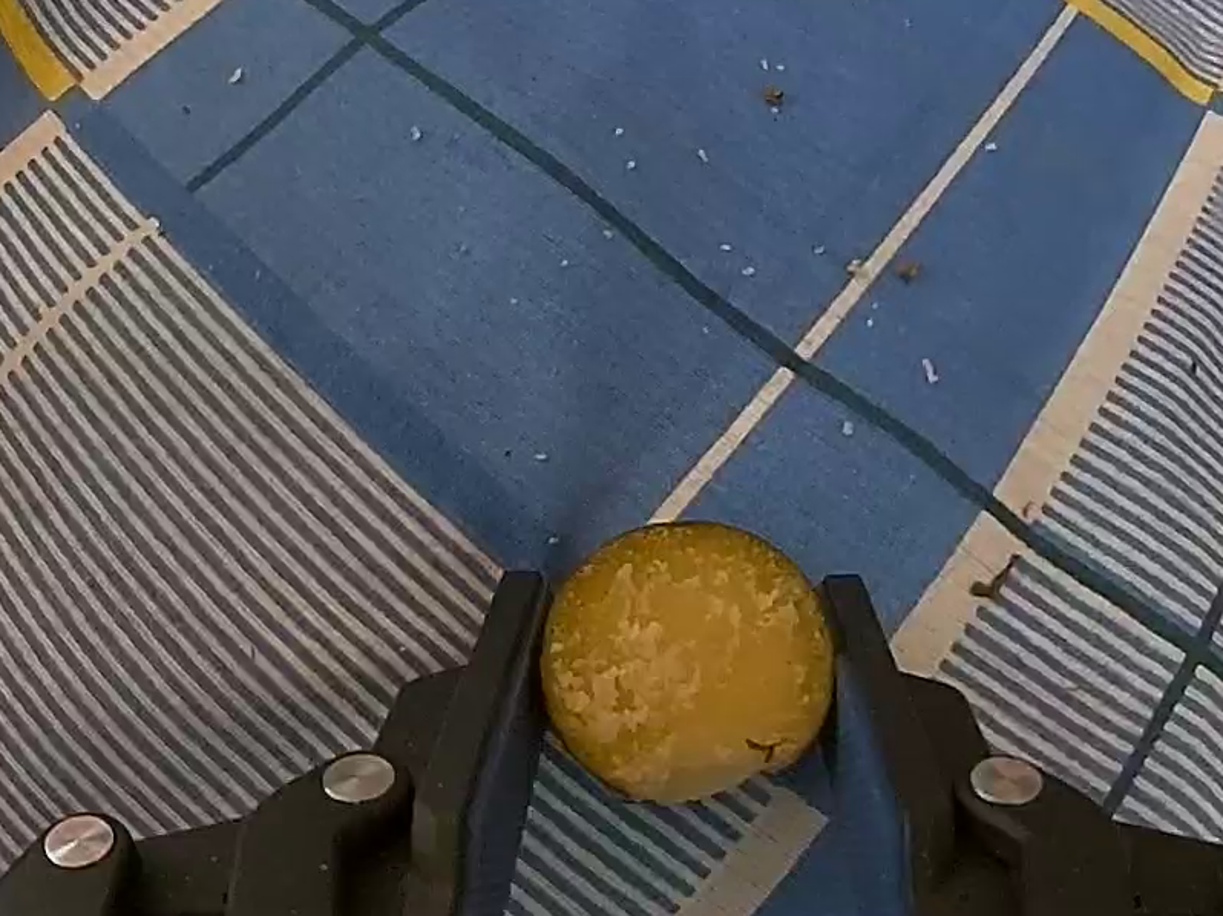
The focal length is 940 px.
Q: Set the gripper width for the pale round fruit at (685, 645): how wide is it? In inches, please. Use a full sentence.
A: In reality, the pale round fruit at (685, 645) is 1.3 inches wide.
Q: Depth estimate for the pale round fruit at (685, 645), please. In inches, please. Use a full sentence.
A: The pale round fruit at (685, 645) lies at roughly 3.9 inches from the camera.
